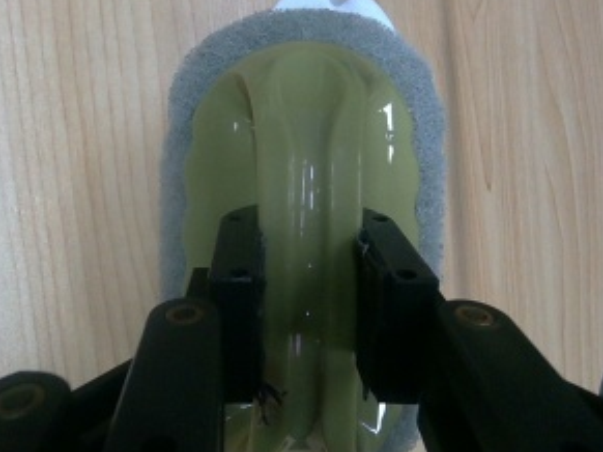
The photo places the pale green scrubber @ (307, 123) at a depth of 4 inches.
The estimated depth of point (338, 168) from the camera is 4 inches.
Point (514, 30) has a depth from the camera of 10 inches.
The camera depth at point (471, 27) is 10 inches.
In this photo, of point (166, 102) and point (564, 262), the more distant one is point (564, 262).
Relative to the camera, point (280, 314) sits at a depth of 3 inches.
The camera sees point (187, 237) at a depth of 4 inches.
